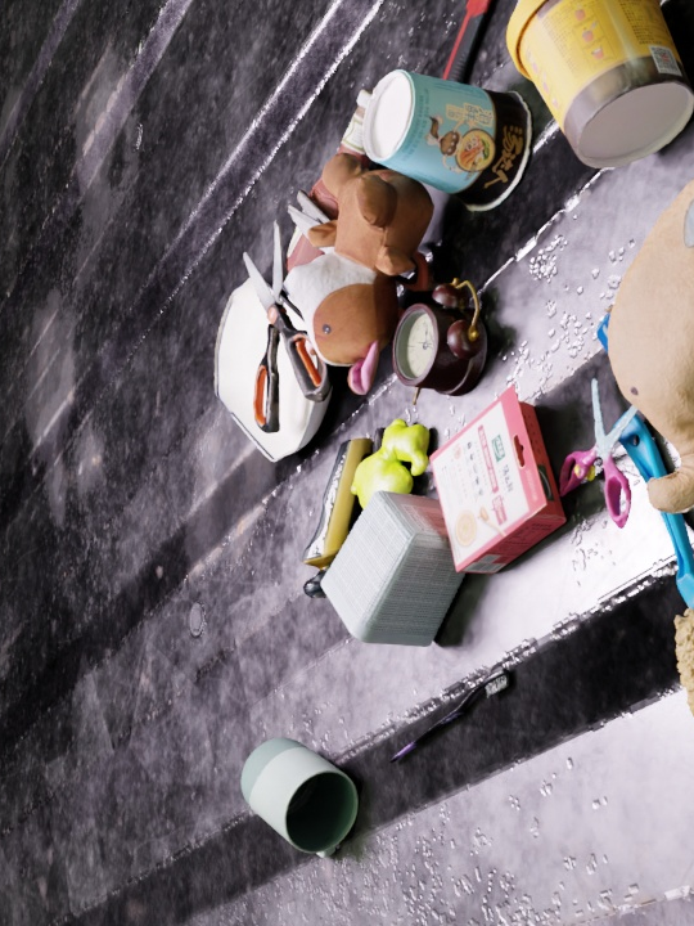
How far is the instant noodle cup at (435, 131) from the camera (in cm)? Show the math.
Edges: (359, 127), (529, 160)
True size across the view ≈ 15.2 cm
Apparent size = √((529 − 359)² + (160 − 127)²) = 173 px
Focal length ≈ 1180 px
Depth = focal length × true size / apparent size = 1180 × 15.2 / 173 = 103.7 cm
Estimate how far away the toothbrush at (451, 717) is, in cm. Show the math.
Edges: (392, 756), (512, 674)
True size across the view ≈ 12.7 cm
Apparent size = √((512 − 392)² + (756 − 674)²) = 145 px
Depth = focal length × true size / apparent size = 1180 × 12.7 / 145 = 103.4 cm
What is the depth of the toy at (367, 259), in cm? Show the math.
Edges: (361, 156), (361, 396)
True size across the view ≈ 22.3 cm
Apparent size = 396 − 156 = 240 px
Depth = focal length × true size / apparent size = 1180 × 22.3 / 240 = 109.6 cm
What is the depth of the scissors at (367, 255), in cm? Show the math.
Edges: (357, 170), (357, 363)
True size across the view ≈ 19.2 cm
Apparent size = 363 − 170 = 193 px
Depth = focal length × true size / apparent size = 1180 × 19.2 / 193 = 117.4 cm
